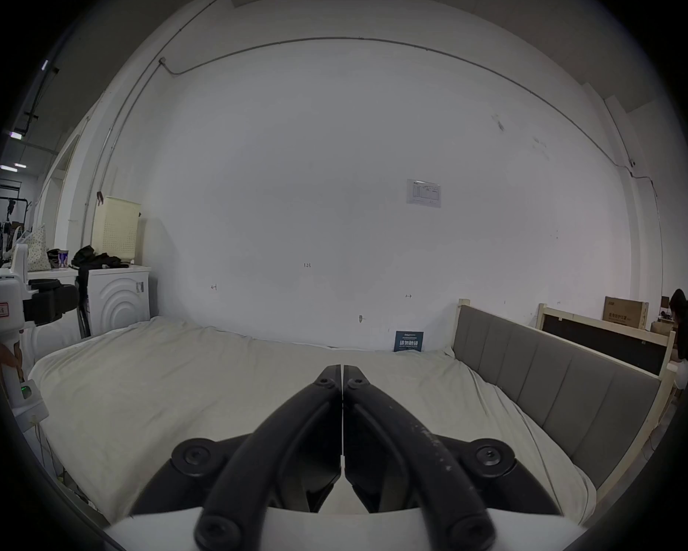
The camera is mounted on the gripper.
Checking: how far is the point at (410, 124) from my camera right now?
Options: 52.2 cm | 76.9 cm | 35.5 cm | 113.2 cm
113.2 cm

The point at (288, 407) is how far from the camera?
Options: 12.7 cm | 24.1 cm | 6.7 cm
6.7 cm

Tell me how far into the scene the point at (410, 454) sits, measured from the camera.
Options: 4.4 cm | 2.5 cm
4.4 cm

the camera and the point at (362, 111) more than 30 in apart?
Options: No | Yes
Yes

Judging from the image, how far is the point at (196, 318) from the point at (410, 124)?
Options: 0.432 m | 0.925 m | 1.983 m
1.983 m

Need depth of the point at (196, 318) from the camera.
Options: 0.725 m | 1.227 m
1.227 m

